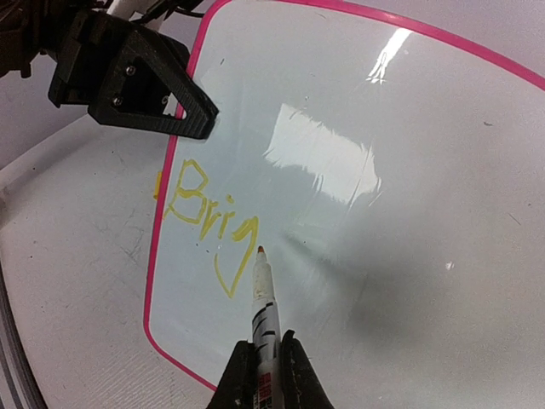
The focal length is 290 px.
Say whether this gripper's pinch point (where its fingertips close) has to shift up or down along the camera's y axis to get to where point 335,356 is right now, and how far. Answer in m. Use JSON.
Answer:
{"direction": "down", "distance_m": 0.037}

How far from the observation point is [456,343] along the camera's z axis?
0.123m

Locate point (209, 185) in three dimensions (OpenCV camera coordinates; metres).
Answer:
(-0.033, -0.012, 0.169)

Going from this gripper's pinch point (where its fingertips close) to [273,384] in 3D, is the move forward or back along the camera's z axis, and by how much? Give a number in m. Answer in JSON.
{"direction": "back", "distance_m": 0.021}

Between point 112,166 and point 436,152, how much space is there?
0.433 metres

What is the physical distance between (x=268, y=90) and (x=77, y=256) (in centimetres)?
31.5

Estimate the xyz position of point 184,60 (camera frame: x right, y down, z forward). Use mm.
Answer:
(-53, -93, 169)

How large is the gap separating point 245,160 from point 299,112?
3.9 cm

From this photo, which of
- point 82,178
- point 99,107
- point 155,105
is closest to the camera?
point 99,107

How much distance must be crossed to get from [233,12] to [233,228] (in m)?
0.125

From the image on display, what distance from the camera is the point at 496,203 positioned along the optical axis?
0.107 metres

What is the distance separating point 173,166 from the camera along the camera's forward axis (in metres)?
0.178

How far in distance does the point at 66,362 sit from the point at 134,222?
0.190 m

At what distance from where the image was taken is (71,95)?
0.500 ft

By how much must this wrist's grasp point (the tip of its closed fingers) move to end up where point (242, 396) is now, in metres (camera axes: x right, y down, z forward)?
(-0.008, -0.004, -0.032)

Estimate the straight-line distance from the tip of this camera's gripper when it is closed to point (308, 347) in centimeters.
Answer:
7.8

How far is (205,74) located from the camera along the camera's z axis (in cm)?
15.5

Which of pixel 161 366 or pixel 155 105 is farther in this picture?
pixel 161 366

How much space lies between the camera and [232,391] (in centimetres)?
6.2

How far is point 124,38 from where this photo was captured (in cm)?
14.6

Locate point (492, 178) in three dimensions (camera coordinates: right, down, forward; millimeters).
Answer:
(104, -12, 106)

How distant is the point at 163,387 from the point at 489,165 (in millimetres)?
298

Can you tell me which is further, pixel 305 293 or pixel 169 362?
pixel 169 362

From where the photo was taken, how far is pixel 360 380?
5.89 inches

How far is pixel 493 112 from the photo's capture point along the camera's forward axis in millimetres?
101

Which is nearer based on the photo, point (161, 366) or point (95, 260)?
point (161, 366)

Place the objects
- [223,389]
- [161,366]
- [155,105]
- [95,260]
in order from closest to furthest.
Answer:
[223,389] < [155,105] < [161,366] < [95,260]
